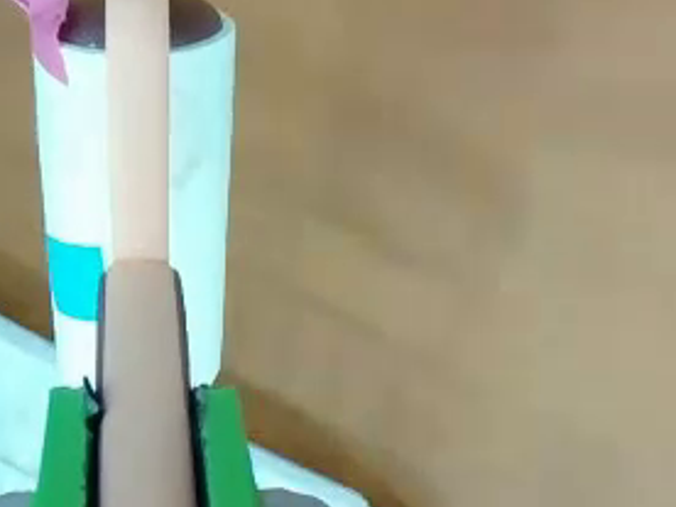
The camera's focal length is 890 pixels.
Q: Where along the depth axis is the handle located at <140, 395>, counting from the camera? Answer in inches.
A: 5.1 in from the camera.
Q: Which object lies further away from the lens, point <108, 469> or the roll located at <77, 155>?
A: The roll located at <77, 155> is farther.
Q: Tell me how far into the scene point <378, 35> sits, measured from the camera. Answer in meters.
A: The camera is 0.306 m from point <378, 35>.
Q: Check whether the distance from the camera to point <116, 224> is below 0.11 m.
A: No.
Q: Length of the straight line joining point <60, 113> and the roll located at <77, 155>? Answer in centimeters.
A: roughly 0.9 cm
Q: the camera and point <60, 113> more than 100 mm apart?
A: Yes.
